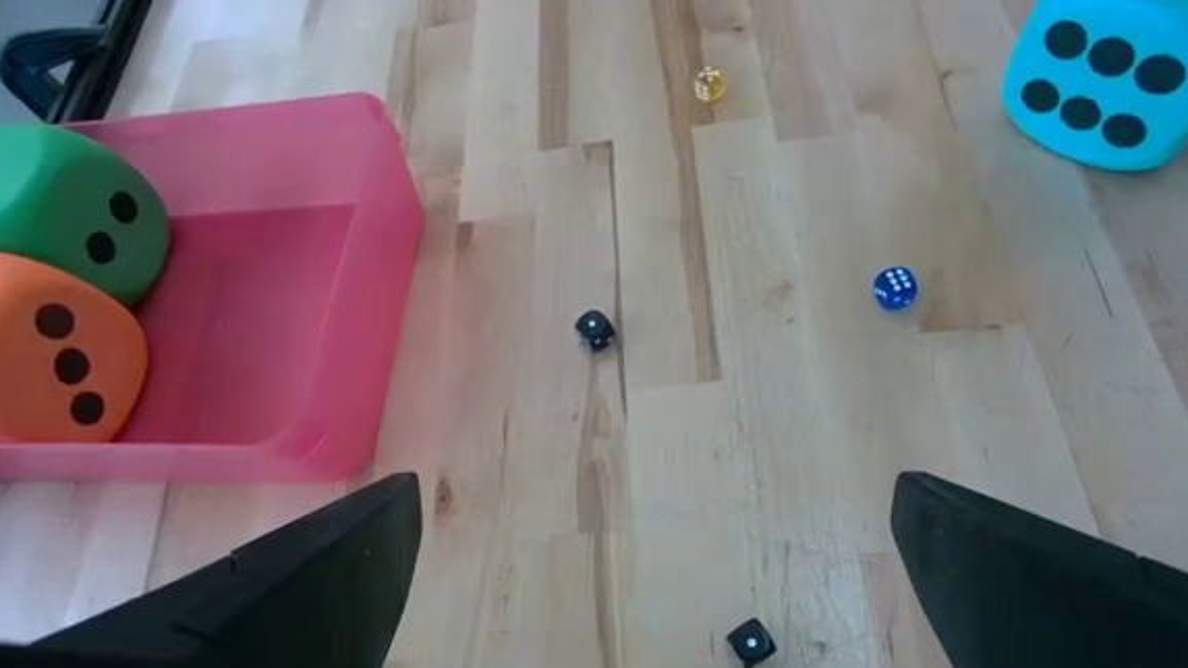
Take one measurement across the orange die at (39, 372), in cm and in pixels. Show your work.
Real span: about 8.0 cm
Opposite edges: (39, 264), (39, 440)
Span in the image = 440 - 264 = 176 px
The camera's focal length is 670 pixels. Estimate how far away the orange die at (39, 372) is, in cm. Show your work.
Distance = focal length * real span / span in the image = 670 * 8.0 / 176 = 30.5 cm
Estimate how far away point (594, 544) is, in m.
0.278
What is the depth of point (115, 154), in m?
0.358
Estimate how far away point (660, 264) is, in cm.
33.3
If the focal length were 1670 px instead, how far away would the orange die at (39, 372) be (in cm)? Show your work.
Distance = focal length * real span / span in the image = 1670 * 8.0 / 176 = 75.9 cm
